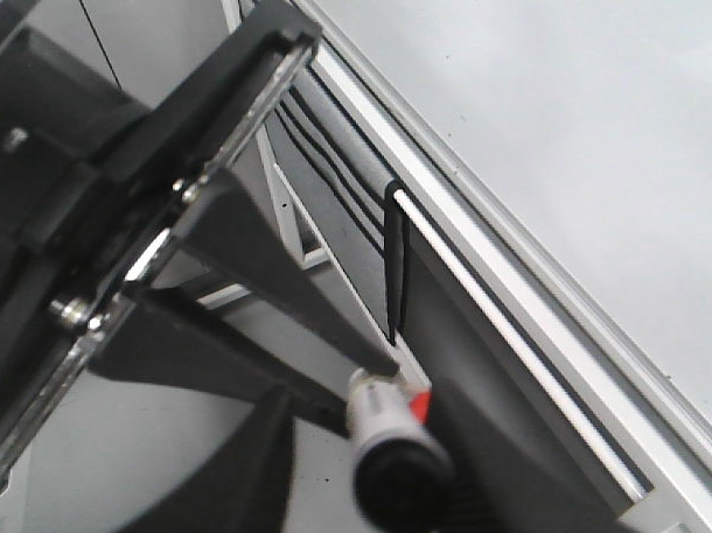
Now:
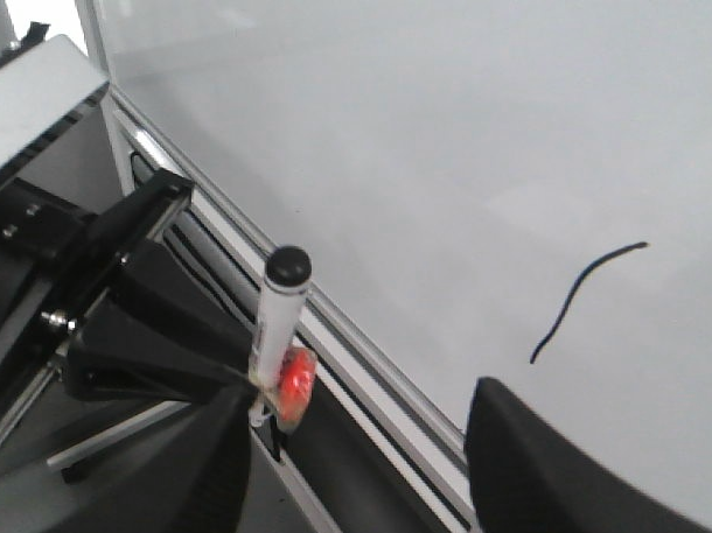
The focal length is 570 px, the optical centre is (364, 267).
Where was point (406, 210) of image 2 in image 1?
[653, 50]
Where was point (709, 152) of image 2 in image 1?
out of view
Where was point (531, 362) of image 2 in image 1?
out of view
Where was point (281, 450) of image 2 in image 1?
[394, 336]
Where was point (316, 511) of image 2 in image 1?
hidden
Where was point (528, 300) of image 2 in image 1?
out of view
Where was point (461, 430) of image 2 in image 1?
[666, 376]
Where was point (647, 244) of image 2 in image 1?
out of view
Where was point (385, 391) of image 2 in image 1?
[544, 303]
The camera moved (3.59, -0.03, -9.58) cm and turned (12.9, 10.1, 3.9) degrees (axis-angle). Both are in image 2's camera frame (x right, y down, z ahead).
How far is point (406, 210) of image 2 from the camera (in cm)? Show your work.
In image 1: (653, 50)
Lens distortion: small
Corrected for the turn = (653, 50) rotated by (-12.9, -10.1, -3.9) degrees = (514, 183)
Disparity in x = 514 - 406 = 108 px
Pixels from centre = 514 - 364 = 150 px
Depth = (focal length * move right - pixels from centre * move ahead) / disparity = (570 * 3.59 - 150 * (-9.58)) / 108 = (2046.3 - (-1437)) / 108 = 3483.3 / 108 = 32.3 cm
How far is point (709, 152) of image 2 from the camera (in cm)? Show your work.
In image 1: out of view, so can't triangulate
Estimated depth ~ 18.6 cm
